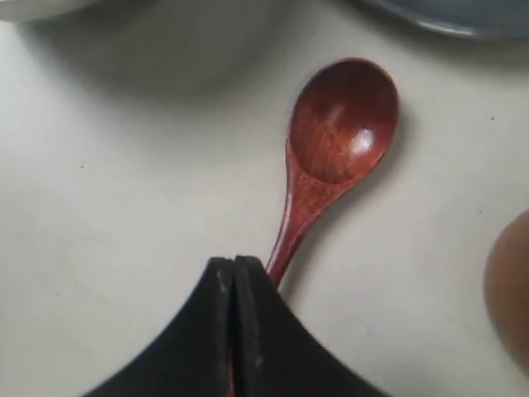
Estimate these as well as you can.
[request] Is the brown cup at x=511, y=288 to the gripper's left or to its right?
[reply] Confirmed: right.
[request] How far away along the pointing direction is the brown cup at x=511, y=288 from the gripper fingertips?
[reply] It's 0.7 inches.
